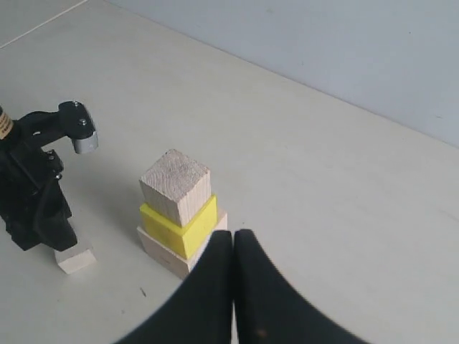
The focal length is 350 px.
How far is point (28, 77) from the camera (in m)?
0.742
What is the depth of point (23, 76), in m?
0.743
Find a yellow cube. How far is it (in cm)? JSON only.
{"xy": [183, 240], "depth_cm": 36.5}
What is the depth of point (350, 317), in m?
0.442
